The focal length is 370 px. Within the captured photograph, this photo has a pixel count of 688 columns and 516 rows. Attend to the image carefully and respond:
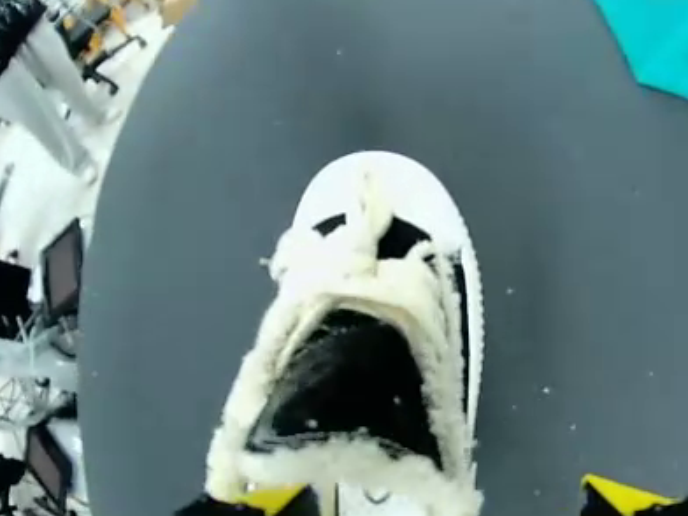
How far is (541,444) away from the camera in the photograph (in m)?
0.16

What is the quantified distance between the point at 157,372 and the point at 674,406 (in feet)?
1.14

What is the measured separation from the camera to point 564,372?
171mm

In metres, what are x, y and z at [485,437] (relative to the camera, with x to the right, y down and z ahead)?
(0.074, 0.096, 0.170)

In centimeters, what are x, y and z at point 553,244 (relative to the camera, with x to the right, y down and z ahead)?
(12.3, -1.2, 19.5)

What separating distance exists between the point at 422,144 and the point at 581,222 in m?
0.11

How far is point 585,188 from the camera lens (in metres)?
0.20

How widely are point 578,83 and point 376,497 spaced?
1.065 ft

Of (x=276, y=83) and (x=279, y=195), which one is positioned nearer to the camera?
(x=279, y=195)

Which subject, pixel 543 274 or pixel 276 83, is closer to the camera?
pixel 543 274

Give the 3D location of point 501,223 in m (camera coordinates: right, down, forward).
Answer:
(0.091, -0.023, 0.205)

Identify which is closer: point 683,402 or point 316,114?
point 683,402

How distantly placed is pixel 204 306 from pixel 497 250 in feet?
0.61

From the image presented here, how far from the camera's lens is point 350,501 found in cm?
16.0

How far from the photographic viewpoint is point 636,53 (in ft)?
0.70

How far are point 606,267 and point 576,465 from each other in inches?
4.90

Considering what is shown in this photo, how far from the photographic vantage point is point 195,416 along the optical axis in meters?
0.21

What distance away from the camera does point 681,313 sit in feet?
0.54

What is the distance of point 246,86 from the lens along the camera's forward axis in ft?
0.93

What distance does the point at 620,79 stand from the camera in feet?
0.74

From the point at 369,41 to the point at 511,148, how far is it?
155 millimetres
